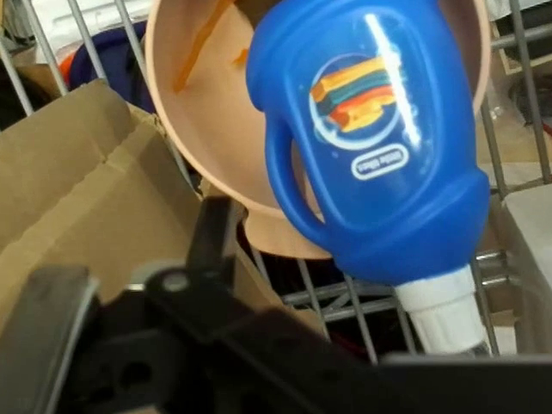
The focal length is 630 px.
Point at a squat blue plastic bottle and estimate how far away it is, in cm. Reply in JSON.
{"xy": [358, 87], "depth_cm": 19.4}
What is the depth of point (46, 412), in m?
0.083
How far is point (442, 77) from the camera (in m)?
0.190
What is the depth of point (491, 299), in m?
0.303
